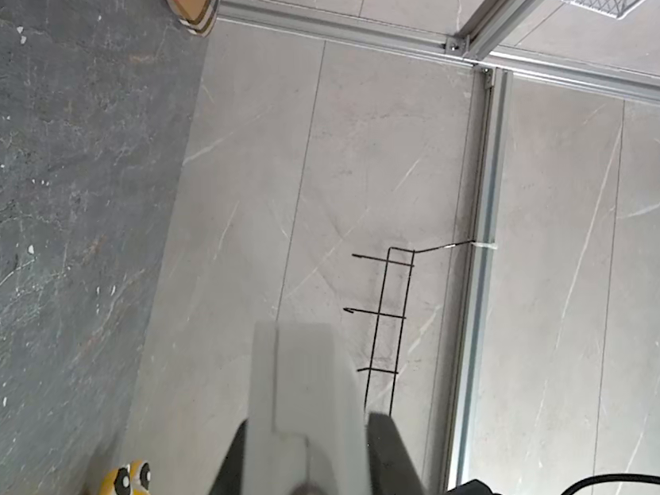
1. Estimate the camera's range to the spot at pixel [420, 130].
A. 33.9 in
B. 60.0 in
A.
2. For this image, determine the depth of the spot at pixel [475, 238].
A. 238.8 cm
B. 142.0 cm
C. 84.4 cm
C.
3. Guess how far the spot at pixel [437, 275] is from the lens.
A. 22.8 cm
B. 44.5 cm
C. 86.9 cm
C.
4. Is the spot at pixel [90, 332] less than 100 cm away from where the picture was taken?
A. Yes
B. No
A.
